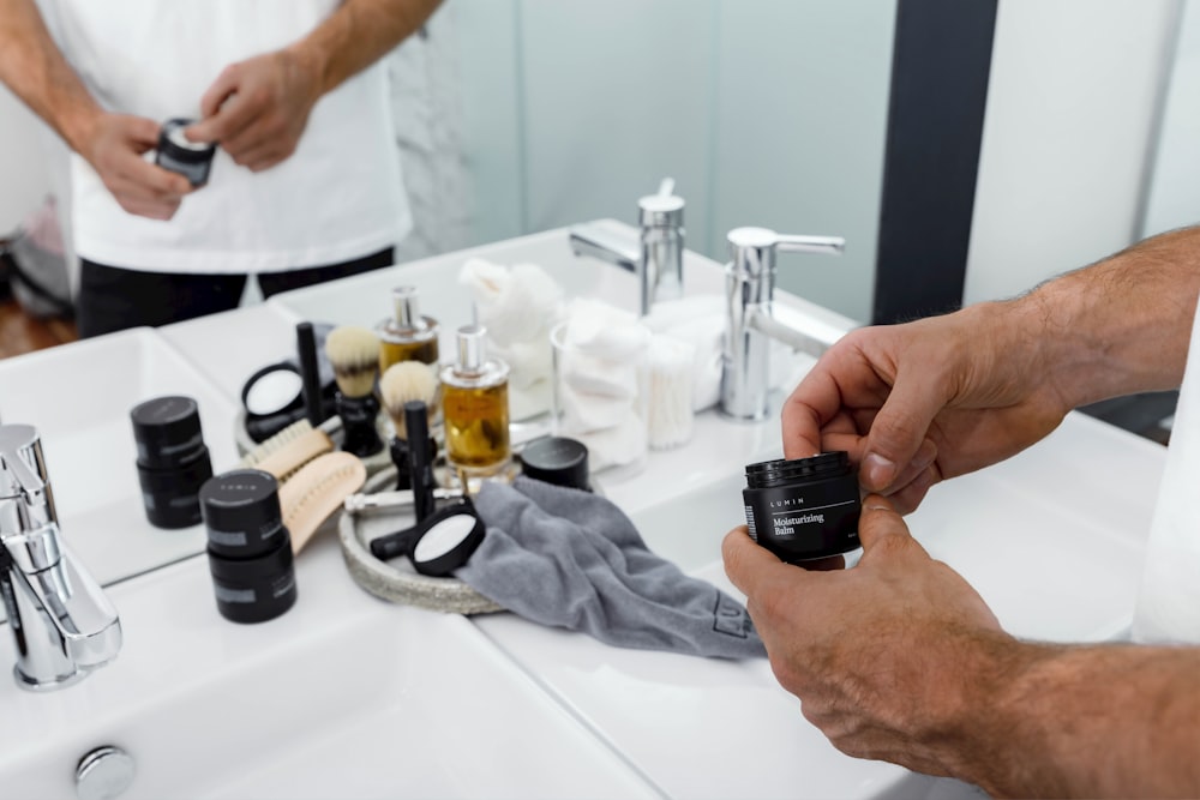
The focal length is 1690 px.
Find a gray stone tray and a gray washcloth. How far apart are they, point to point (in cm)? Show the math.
Gray stone tray: at (400, 567), depth ≈ 120.1 cm
Gray washcloth: at (597, 576), depth ≈ 115.6 cm
Offset across the image ≈ 14.0 cm
Depth offset = 120.1 - 115.6 = 4.5 cm
Total distance = √(offset across the image² + depth offset²) = √(14.0² + 4.5²) = 14.7 cm
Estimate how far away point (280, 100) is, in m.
1.340
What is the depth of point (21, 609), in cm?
110.8
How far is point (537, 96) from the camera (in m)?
1.394
